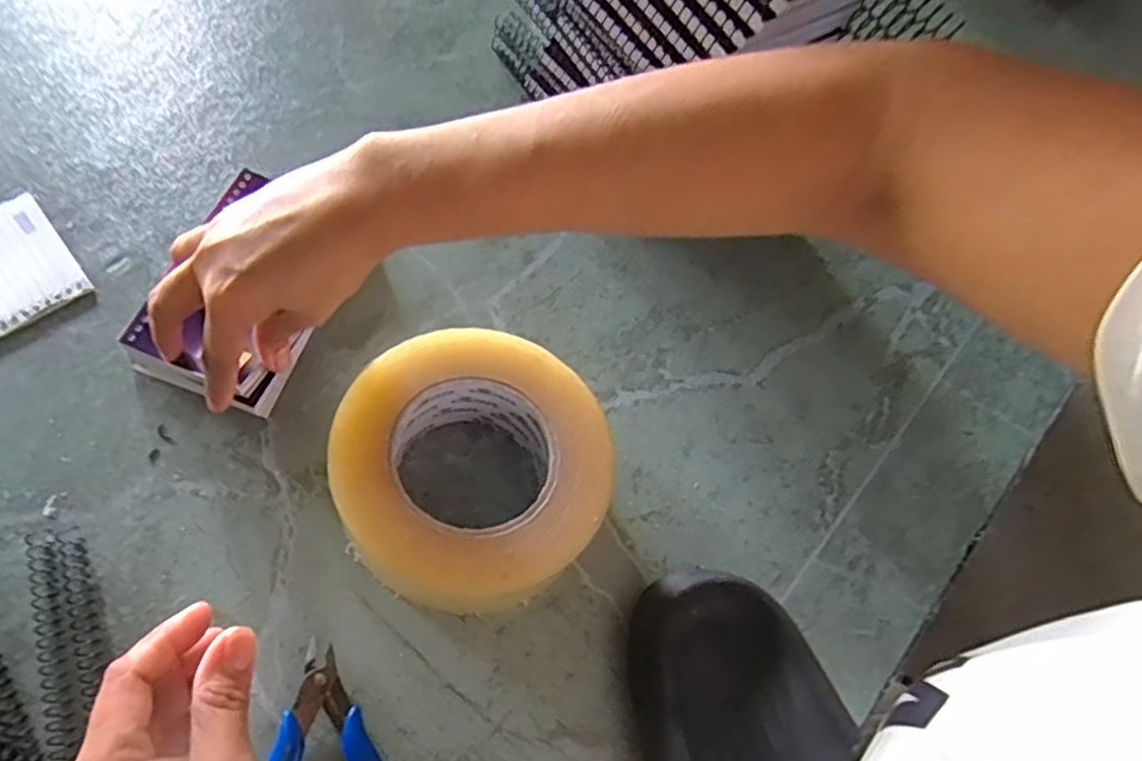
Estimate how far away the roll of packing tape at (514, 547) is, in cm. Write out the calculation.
Edges: (326, 467), (616, 467)
Actual size ≈ 14.3 cm
Apparent size = 616 − 326 = 290 px
Focal length ≈ 730 px
Distance = focal length × actual size ÷ apparent size = 730 × 14.3 ÷ 290 = 36.0 cm
